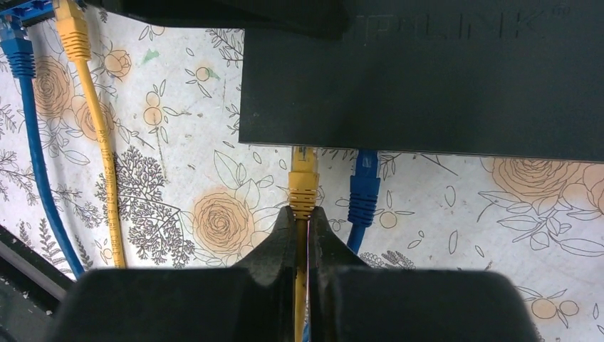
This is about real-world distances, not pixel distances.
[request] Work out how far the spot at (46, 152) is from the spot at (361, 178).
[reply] About 0.213 m, straight-line.
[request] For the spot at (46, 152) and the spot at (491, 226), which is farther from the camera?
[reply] The spot at (46, 152) sits farther back.
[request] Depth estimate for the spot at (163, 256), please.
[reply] It's about 0.200 m away.
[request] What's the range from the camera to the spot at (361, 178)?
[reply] Its depth is about 0.146 m.
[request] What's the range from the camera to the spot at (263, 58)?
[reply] It's about 0.136 m away.
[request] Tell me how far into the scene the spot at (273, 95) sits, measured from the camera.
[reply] The depth is 0.137 m.
